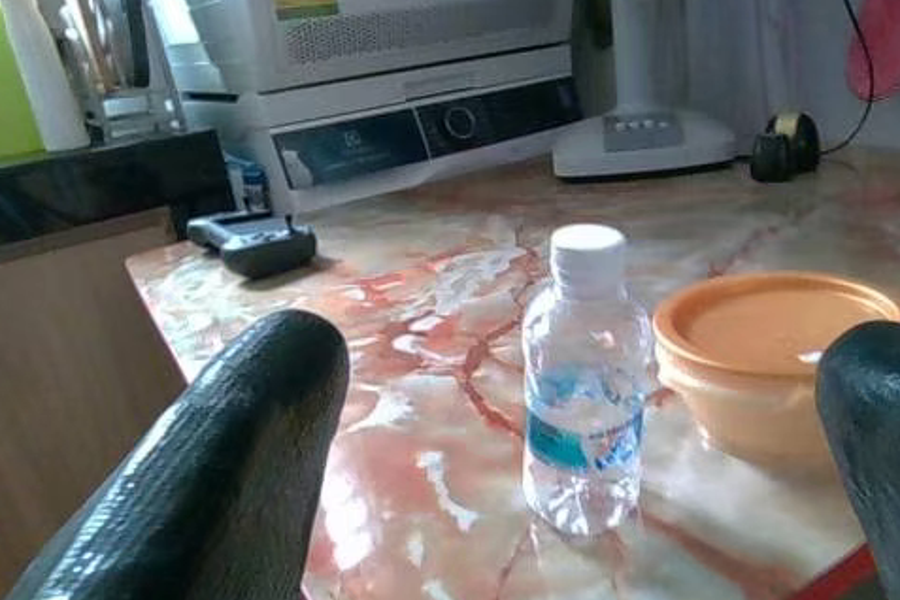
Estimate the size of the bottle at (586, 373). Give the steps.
Actual size ≈ 13.2 cm
Edges: (586, 225), (586, 534)
Size in the image = 534 - 225 = 309 px
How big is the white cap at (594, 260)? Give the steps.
Actual size ≈ 2.7 cm
Edges: (551, 260), (623, 260)
Size in the image = 623 - 551 = 72 px
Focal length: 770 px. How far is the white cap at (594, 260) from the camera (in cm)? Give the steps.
Depth = focal length * actual size / size in the image = 770 * 2.7 / 72 = 28.9 cm
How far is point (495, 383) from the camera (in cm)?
47.0
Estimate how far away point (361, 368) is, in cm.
51.3
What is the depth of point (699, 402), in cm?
35.8
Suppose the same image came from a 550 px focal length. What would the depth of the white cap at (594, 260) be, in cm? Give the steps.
Depth = focal length * actual size / size in the image = 550 * 2.7 / 72 = 20.6 cm
